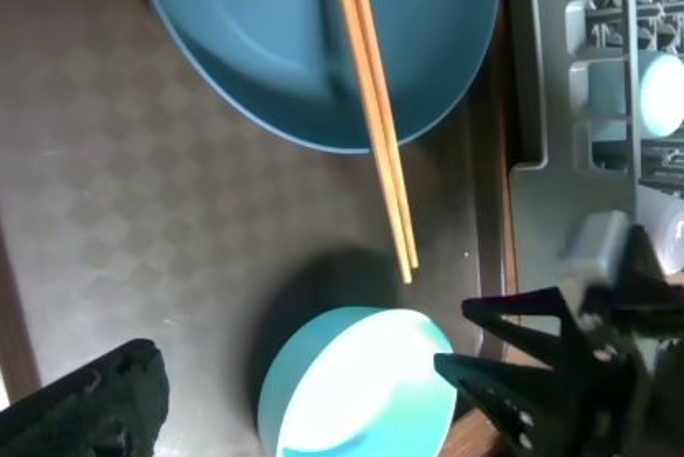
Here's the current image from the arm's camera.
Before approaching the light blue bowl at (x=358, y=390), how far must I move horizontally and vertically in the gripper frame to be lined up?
It's 3.2 centimetres to the left and 19.4 centimetres down.
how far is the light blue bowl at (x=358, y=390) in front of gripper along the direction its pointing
Close to 16.9 centimetres.
